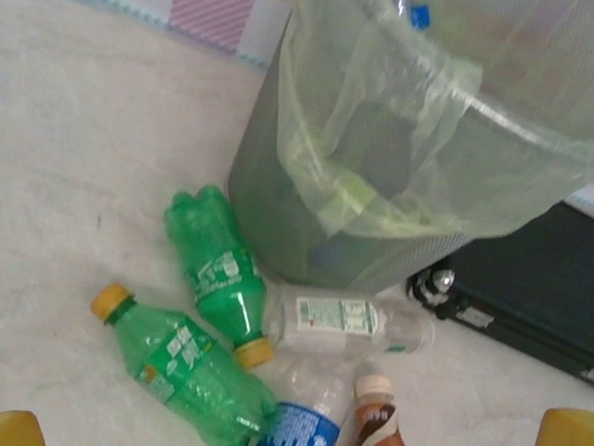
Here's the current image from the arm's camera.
**What's the distance from my viewpoint to the point at (49, 305), in centimetres? Reply in plain English.**
Seen from the camera, the point at (49, 305) lies at a depth of 38.6 cm.

**So how far away from us is the point at (221, 232) in this picture, in centimetres? Reply in plain English.**
The camera is separated from the point at (221, 232) by 41.5 cm.

**What's the range from the camera to the point at (565, 227), in centimetres? Reply in plain English.**
The point at (565, 227) sits 60.0 cm from the camera.

